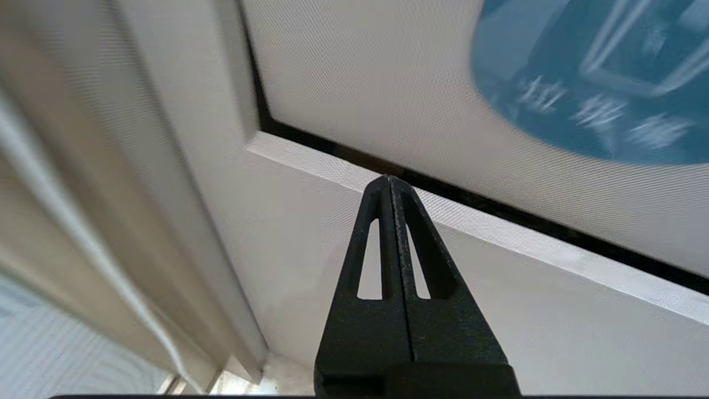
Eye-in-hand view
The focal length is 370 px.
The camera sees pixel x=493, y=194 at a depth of 175 mm.
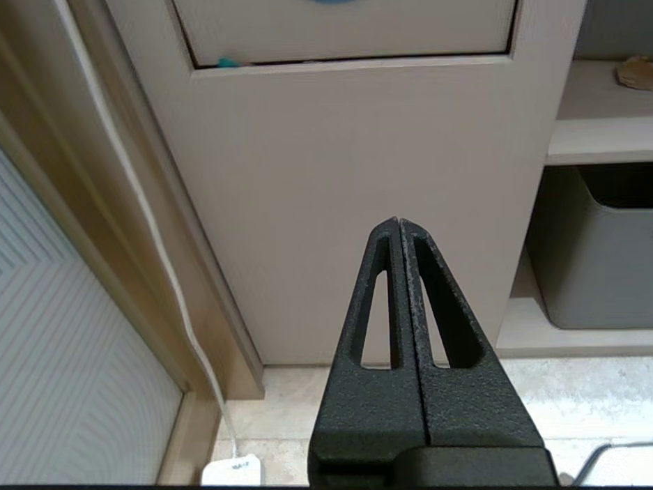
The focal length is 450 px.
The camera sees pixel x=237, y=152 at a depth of 512 mm.
